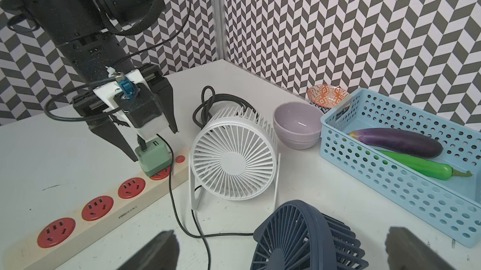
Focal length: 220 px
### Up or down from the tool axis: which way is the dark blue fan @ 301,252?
Shift down.

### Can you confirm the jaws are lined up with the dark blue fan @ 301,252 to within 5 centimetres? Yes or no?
no

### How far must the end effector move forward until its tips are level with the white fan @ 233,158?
I'd say 19.0 centimetres.

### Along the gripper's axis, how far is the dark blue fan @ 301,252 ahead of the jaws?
It's 5.8 centimetres.

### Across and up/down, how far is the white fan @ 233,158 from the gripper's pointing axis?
The gripper should go 5.5 centimetres to the left and 10.8 centimetres down.

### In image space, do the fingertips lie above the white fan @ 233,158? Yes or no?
No.

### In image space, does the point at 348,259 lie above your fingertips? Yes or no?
No.

